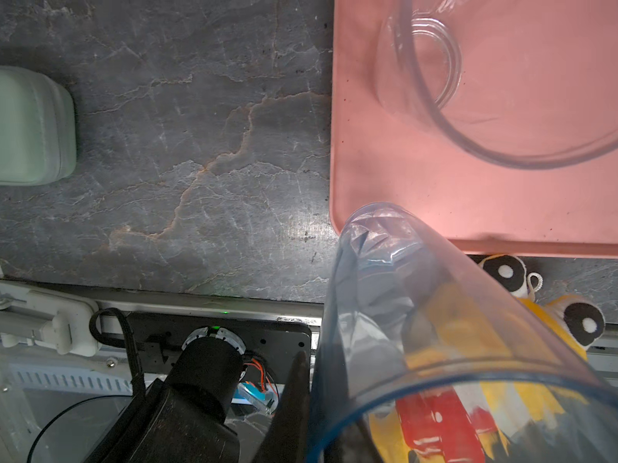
The scene depth at pixel (114, 283) is 28cm.
Pixel (258, 80) has a depth from the camera of 20cm.
The depth of pixel (219, 143) is 22cm.
